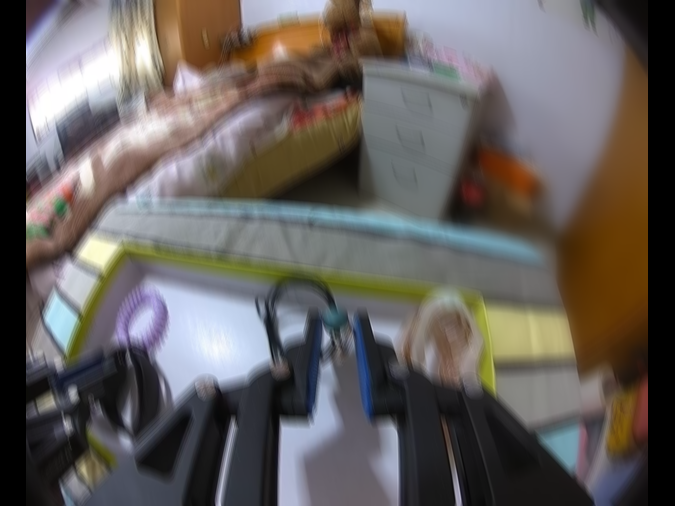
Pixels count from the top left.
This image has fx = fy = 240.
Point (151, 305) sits 14.8 centimeters from the camera.
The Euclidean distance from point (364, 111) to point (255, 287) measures 82.9 centimeters.
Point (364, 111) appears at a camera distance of 76.8 centimeters.
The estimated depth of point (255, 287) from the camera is 15.0 centimeters.
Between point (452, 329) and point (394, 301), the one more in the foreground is point (452, 329).
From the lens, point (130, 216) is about 22.7 centimeters away.
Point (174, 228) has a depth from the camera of 20.7 centimeters.
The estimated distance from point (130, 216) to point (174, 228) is 10.6 centimeters.
